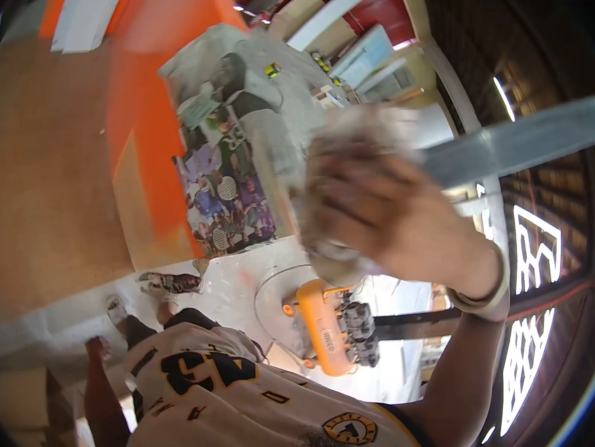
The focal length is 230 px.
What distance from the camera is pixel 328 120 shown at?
0.692 feet

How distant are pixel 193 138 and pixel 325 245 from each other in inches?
11.95

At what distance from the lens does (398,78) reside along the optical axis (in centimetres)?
544.4

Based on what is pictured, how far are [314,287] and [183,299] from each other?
37.28 inches

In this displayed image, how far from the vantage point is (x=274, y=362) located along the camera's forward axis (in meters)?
1.499

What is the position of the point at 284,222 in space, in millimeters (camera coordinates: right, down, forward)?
(-18, -2, 316)

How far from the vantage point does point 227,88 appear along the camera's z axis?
314mm

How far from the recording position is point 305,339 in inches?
76.86

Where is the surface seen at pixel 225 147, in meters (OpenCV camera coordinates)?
(-0.114, -0.121, 0.337)

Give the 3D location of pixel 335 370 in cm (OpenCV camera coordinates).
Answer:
(34.3, 125.9, 165.0)

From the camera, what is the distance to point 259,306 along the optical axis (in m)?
1.648

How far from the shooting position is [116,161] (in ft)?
2.776

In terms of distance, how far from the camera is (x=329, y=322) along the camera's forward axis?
1624 mm

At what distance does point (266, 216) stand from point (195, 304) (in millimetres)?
1166

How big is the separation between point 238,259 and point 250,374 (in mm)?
1324

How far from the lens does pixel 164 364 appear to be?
0.330 metres
